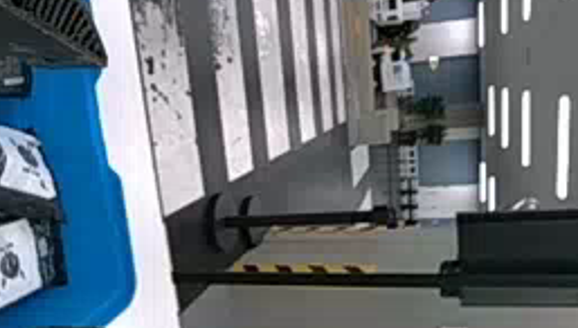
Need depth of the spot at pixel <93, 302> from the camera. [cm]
41
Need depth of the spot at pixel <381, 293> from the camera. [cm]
244
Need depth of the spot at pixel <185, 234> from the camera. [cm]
225
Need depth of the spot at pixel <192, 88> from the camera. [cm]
239
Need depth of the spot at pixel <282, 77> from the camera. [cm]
385
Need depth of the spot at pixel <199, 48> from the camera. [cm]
248
